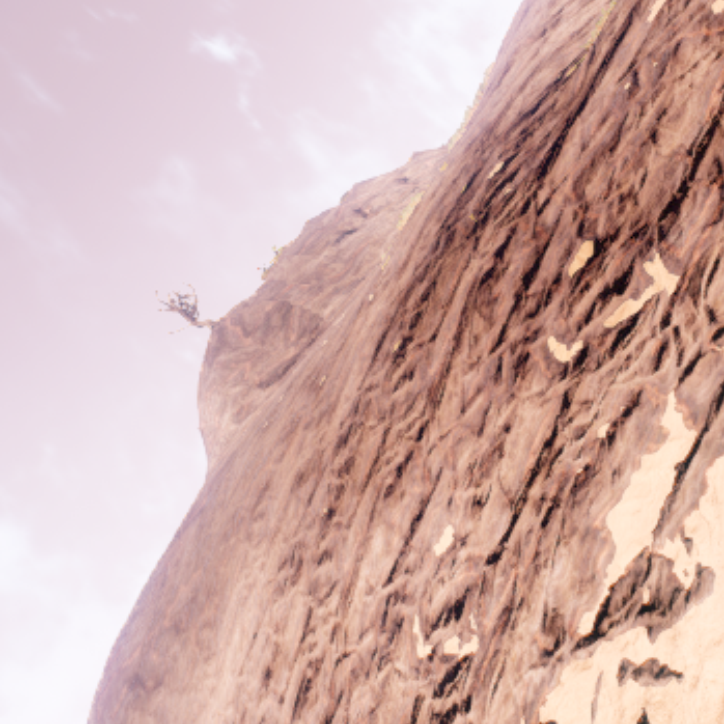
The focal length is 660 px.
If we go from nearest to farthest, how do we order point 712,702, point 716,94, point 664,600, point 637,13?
point 712,702, point 664,600, point 716,94, point 637,13

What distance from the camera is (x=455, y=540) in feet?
21.0

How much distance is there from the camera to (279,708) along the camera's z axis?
36.5 ft

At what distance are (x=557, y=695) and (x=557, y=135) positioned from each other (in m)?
5.58

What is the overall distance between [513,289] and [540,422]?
189 centimetres

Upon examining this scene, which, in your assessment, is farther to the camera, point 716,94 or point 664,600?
point 716,94

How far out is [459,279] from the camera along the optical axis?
851 cm

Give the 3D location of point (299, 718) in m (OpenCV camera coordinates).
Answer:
(-0.70, 4.61, 9.97)

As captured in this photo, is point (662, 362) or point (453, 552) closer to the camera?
point (662, 362)

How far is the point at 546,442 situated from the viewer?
508 cm

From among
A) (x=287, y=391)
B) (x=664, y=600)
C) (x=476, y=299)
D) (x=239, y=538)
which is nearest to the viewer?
(x=664, y=600)

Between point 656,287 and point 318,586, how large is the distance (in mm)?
7827

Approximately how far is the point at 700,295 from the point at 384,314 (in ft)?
26.7

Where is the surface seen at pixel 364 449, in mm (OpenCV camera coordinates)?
(107, 1215, 10300)

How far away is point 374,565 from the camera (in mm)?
8594

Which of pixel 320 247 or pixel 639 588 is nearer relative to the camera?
pixel 639 588

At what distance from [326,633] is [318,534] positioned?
1894 mm

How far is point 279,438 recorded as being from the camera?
1658 cm

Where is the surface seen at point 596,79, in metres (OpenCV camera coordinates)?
(2.58, -3.10, 6.64)

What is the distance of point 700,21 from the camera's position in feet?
15.0

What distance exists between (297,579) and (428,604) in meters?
5.60

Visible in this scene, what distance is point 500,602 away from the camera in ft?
16.3

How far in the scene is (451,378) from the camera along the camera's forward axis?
780cm
